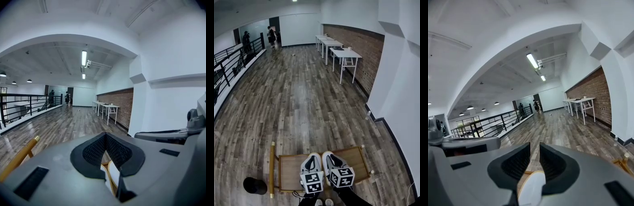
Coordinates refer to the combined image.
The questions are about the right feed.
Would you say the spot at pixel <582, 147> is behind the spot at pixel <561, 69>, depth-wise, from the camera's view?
no
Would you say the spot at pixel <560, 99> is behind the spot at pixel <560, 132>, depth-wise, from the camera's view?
yes
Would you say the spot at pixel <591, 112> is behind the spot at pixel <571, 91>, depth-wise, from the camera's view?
no
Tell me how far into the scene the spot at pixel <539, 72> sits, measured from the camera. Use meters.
3.97m
